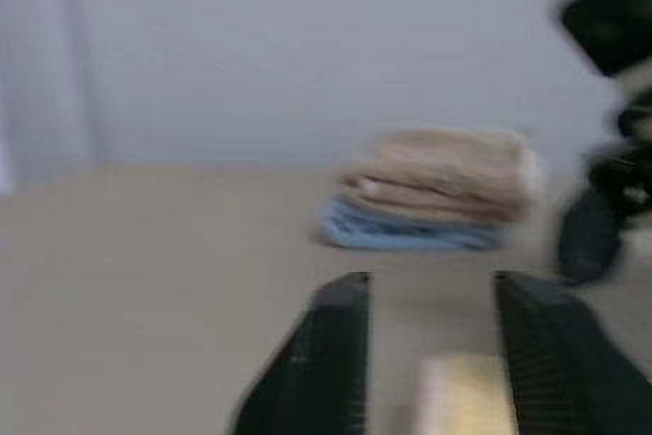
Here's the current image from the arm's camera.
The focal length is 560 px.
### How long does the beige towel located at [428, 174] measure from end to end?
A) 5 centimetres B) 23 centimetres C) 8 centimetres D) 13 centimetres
D) 13 centimetres

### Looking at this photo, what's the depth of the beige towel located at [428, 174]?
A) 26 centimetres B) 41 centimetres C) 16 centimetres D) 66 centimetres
B) 41 centimetres

